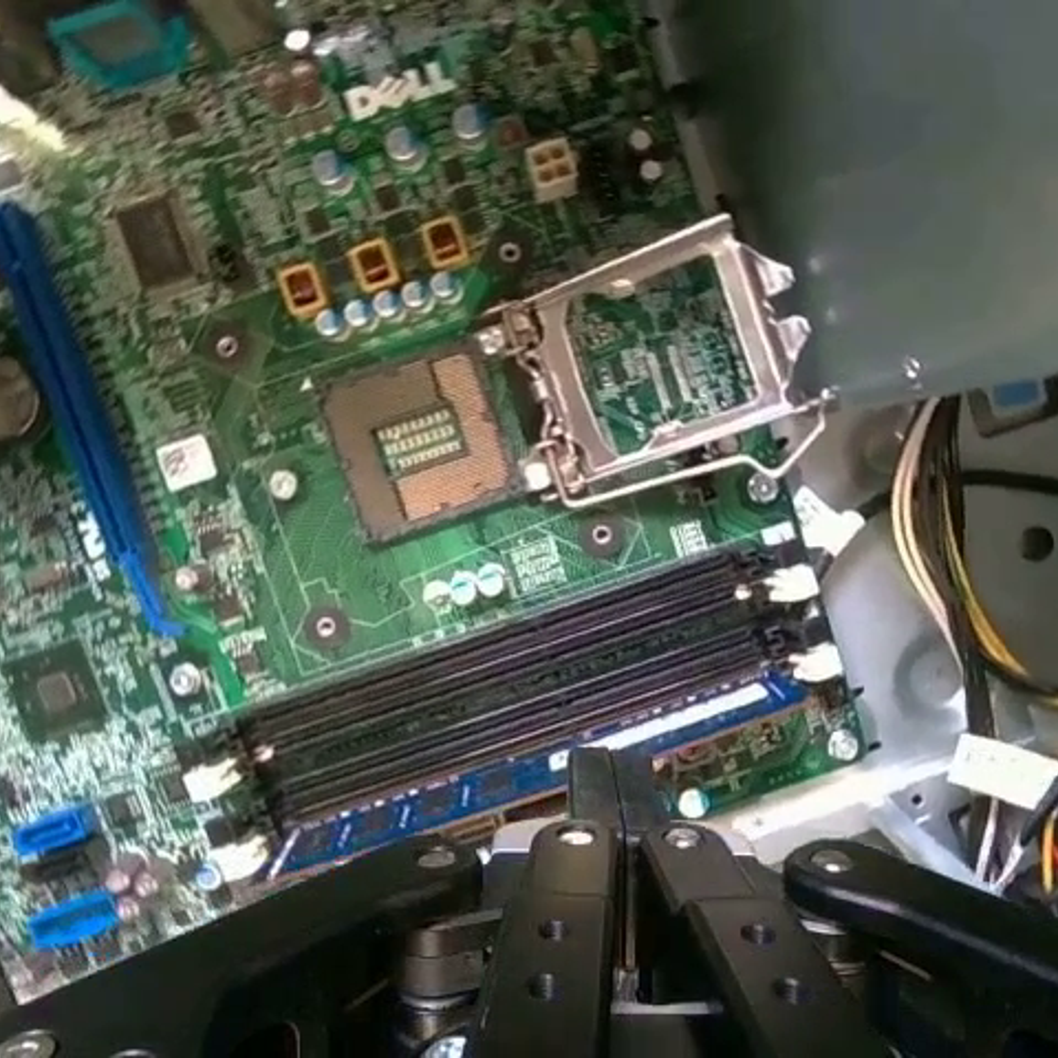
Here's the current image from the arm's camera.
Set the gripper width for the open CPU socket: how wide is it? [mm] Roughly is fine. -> 40 mm
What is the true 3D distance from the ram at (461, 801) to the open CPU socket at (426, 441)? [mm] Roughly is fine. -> 88 mm
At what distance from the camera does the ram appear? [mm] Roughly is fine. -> 204 mm
